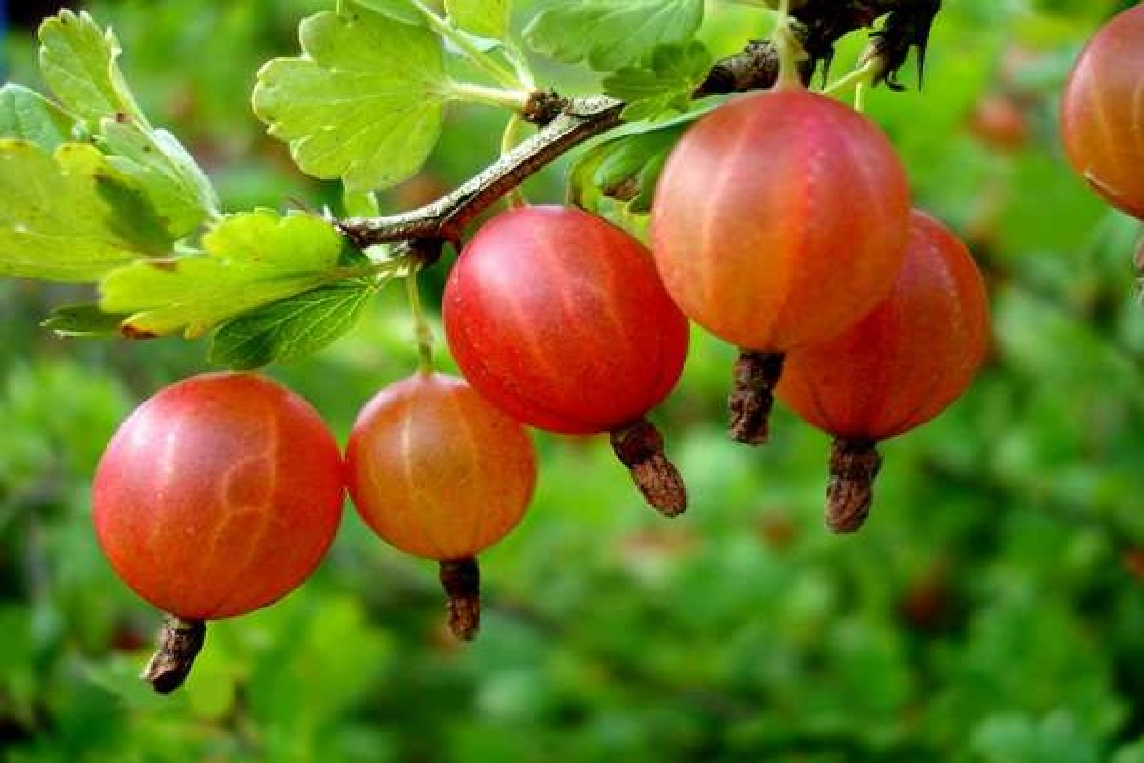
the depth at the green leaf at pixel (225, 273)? 16.8 cm
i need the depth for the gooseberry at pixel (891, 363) 16.5 cm
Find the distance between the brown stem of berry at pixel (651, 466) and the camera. 16.9 cm
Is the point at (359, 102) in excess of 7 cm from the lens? yes
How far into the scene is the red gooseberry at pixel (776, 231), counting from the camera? 15.1 cm
